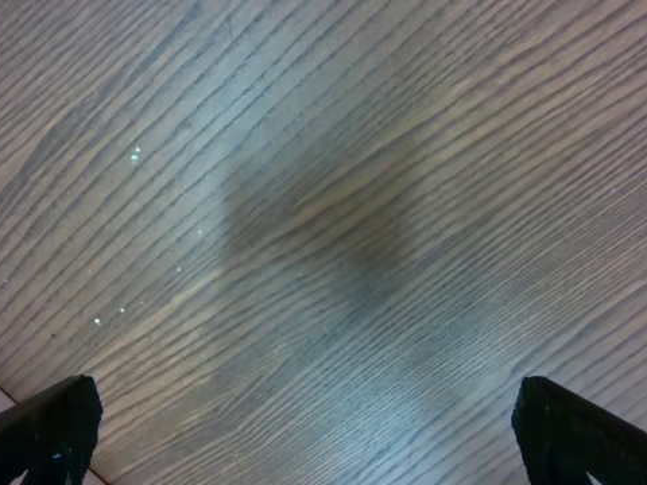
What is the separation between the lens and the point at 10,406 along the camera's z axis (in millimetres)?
267

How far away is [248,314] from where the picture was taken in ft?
0.88

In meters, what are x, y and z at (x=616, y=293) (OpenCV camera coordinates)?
(0.182, 0.031, 0.280)

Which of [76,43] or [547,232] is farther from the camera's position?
[547,232]

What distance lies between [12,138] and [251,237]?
0.15 m

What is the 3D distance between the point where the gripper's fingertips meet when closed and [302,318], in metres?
0.18

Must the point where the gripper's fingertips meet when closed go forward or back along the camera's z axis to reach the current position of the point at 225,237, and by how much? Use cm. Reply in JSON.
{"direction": "forward", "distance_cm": 16.3}

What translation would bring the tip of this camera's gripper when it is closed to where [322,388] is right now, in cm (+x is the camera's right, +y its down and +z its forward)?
(0.4, 6.0, 18.7)

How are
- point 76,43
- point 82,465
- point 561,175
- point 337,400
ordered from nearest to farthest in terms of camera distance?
1. point 82,465
2. point 76,43
3. point 561,175
4. point 337,400

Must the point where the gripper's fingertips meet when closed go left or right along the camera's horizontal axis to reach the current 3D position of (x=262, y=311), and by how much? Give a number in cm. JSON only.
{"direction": "left", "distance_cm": 3.3}

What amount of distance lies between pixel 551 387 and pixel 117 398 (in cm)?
26.9

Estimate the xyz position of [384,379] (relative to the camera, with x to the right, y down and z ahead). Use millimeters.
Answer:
(39, 88, 283)

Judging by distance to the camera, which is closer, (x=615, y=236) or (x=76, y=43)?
(x=76, y=43)

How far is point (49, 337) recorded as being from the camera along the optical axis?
0.868 feet

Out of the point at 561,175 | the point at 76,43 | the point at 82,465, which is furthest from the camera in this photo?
the point at 561,175

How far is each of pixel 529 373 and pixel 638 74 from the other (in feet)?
0.62

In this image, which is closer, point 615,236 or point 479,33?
point 479,33

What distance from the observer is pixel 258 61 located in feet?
0.78

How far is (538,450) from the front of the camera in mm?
88

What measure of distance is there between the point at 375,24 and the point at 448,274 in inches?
5.88

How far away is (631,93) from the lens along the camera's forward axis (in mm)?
256

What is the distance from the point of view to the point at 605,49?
0.819 feet

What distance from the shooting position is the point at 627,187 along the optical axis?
10.50 inches

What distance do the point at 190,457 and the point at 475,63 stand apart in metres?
0.30

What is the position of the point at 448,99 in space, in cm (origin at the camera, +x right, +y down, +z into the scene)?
(7.0, -8.1, 24.9)

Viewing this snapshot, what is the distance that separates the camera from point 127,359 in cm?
27.0

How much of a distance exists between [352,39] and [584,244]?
7.26 inches
